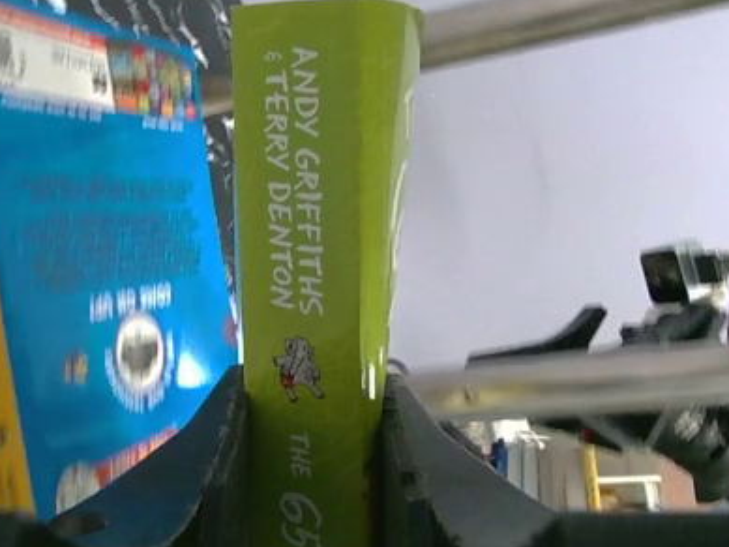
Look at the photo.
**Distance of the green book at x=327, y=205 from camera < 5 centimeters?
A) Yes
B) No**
B

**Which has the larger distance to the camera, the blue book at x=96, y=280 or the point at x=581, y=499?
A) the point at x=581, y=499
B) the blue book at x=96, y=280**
A

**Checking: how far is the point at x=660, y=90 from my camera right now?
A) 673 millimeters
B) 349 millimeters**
A

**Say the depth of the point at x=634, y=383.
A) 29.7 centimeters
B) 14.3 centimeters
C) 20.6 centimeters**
A

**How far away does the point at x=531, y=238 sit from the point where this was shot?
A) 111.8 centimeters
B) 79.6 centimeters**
B

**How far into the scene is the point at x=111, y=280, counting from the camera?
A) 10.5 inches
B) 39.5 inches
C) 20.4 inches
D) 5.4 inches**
A

